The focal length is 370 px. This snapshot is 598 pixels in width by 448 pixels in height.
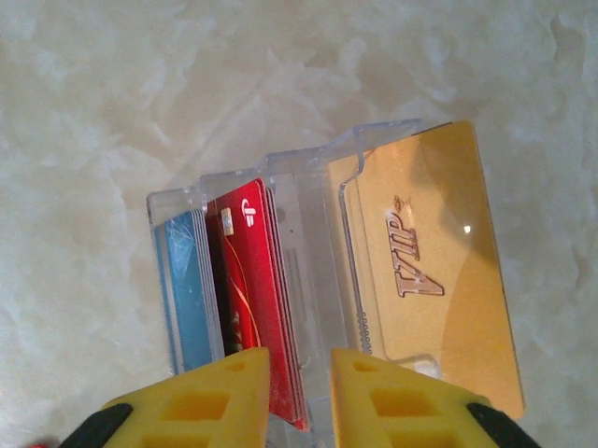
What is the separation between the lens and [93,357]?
0.588ft

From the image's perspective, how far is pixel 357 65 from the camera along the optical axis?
0.22 m

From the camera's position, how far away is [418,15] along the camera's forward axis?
232 mm

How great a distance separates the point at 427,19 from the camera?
233 mm

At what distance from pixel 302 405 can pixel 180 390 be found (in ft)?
0.21

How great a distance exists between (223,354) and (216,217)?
5.5 centimetres

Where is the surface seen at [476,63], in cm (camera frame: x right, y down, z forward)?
(11.5, -10.8, 23.8)

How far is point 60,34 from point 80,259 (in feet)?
0.38

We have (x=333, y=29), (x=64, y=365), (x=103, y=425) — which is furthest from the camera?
(x=333, y=29)

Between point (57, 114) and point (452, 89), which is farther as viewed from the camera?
point (452, 89)

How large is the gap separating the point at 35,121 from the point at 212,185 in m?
0.09

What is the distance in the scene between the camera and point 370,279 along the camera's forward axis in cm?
12.7

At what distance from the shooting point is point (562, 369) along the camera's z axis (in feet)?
0.76

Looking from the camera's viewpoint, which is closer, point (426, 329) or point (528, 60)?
point (426, 329)

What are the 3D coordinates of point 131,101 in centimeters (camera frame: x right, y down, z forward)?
(-8.9, -6.7, 19.3)

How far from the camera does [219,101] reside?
7.95 inches

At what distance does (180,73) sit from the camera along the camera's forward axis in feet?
0.65

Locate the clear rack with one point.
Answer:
(279,172)
